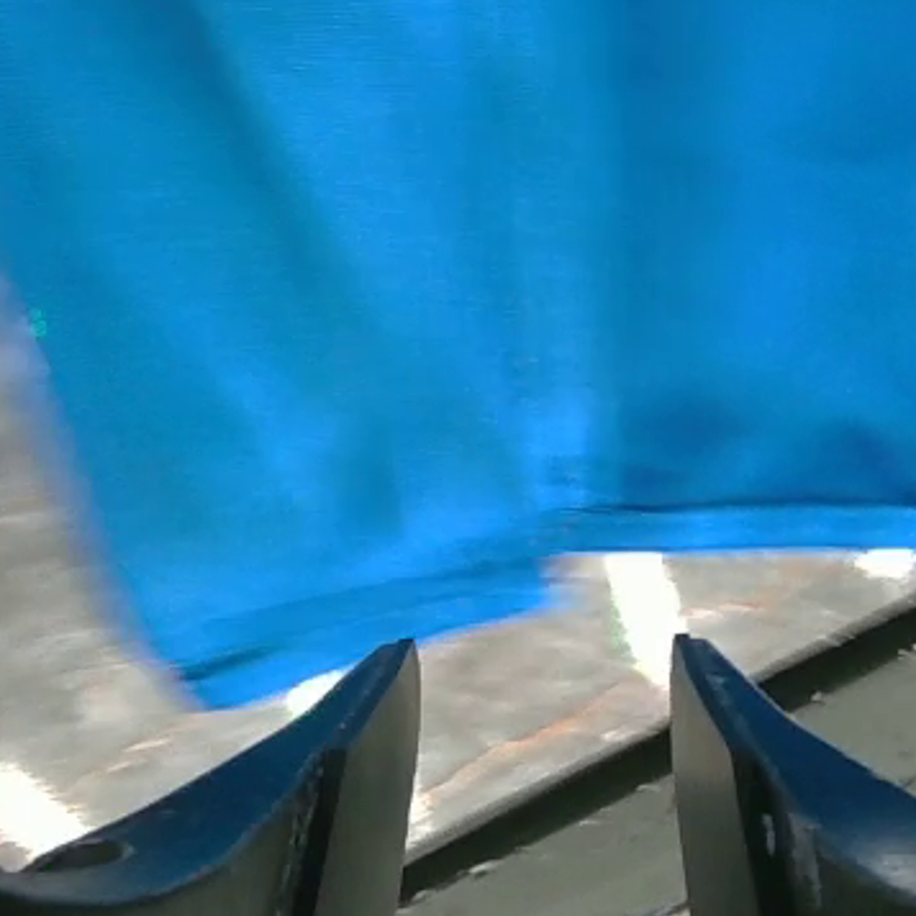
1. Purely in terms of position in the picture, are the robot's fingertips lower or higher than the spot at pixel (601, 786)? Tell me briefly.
The robot's fingertips are higher in the picture.
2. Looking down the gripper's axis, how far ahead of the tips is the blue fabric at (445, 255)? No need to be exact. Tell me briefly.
Something like 5 centimetres.
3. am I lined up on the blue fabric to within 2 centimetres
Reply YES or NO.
NO.
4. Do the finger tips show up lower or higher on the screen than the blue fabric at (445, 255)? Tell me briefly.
In the photo, the finger tips appear lower than the blue fabric at (445, 255).
